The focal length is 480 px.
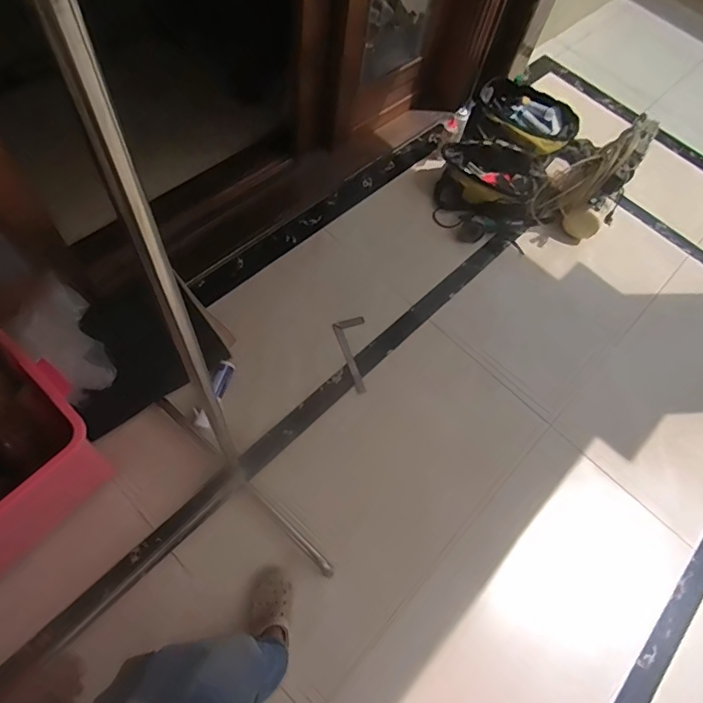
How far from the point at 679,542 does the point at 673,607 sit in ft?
0.67

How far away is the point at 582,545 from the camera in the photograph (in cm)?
172.2

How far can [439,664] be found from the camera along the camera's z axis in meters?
1.75

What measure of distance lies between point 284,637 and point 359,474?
53.5cm

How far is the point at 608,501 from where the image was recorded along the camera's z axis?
5.610ft

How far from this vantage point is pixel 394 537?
1535 millimetres

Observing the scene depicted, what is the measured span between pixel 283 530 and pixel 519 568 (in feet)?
3.13

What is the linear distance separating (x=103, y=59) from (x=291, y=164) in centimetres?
76.4

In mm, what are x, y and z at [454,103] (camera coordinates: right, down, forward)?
(498, -1200, 2301)

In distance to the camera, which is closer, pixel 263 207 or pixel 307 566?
pixel 307 566

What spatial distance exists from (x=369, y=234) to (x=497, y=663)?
1692 millimetres

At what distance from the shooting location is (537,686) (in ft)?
4.98

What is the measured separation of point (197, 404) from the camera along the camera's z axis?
159.5cm

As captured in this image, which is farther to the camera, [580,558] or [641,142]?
[641,142]

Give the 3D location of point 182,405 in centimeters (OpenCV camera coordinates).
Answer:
(-57.1, 18.4, 160.8)

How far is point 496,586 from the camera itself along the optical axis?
5.979 feet

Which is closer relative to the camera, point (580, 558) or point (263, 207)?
point (580, 558)

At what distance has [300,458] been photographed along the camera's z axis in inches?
63.01

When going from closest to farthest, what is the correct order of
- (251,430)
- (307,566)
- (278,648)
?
(278,648) < (307,566) < (251,430)

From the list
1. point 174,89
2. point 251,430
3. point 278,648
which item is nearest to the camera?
point 278,648

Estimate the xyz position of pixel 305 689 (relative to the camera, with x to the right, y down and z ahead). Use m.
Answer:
(-0.129, 0.942, 1.327)

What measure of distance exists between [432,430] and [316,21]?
153.4 centimetres

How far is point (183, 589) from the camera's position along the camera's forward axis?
53.17 inches
